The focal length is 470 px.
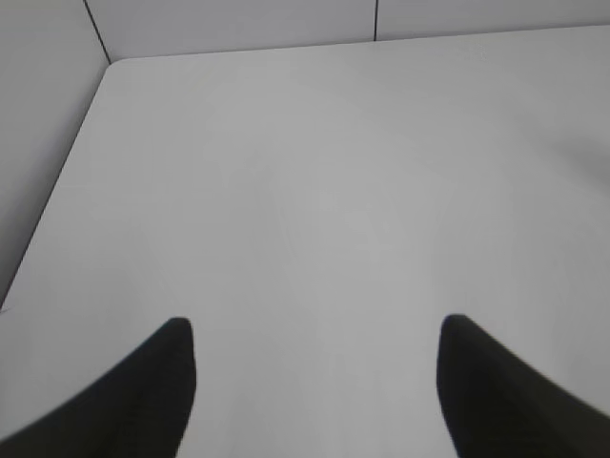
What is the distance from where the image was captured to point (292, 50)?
67.8 centimetres

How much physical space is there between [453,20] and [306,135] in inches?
11.97

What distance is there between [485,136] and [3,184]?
504 millimetres

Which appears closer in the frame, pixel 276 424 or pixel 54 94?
pixel 276 424

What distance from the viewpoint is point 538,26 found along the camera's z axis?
68.3cm

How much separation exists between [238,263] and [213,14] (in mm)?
400

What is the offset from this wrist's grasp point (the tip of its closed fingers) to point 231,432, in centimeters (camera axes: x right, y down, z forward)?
(-5.5, 11.9, 21.3)

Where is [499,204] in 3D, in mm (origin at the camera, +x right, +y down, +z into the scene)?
(189, -8, 458)

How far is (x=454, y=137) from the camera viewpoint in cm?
52.7

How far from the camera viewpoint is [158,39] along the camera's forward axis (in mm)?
678

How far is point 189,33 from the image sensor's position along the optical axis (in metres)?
0.674

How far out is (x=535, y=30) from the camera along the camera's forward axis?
67.6 centimetres

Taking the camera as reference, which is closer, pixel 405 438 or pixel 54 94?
pixel 405 438

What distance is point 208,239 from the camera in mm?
451

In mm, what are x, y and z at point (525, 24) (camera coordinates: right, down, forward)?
(316, -271, 679)

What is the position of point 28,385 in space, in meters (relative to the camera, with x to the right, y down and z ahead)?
(-0.215, 0.133, 0.367)

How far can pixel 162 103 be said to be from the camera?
61.0 cm

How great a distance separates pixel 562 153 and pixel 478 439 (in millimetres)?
481

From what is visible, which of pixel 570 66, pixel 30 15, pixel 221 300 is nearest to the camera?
pixel 221 300

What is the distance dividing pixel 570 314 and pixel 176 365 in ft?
1.197

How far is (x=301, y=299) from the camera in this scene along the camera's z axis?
0.400m

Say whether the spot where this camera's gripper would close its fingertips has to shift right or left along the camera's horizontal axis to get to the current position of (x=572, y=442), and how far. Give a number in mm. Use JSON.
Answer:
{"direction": "right", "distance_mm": 36}

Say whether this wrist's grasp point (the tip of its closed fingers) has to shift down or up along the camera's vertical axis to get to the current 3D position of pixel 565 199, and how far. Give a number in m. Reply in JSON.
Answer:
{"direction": "up", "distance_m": 0.048}

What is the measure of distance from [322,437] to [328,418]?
1.3cm

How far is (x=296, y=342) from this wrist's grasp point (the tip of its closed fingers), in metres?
0.263

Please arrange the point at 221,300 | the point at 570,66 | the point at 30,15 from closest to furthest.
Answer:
the point at 221,300, the point at 30,15, the point at 570,66

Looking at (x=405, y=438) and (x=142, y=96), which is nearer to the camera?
(x=405, y=438)
